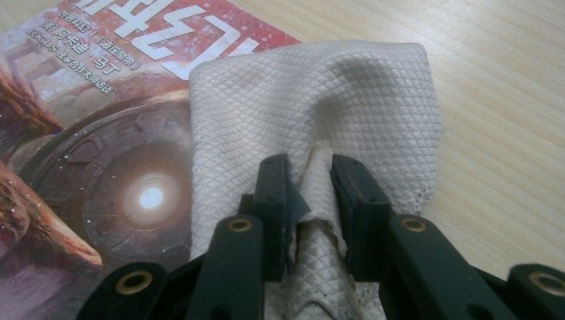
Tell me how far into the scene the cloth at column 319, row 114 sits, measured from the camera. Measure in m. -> 0.096 m
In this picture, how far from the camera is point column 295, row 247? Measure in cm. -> 7.7 cm
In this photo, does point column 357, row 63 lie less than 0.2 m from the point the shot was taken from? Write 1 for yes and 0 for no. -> 1
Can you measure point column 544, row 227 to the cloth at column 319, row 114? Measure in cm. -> 11.1 cm
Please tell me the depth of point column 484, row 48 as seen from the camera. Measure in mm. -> 163 mm
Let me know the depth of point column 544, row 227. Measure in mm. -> 122 mm
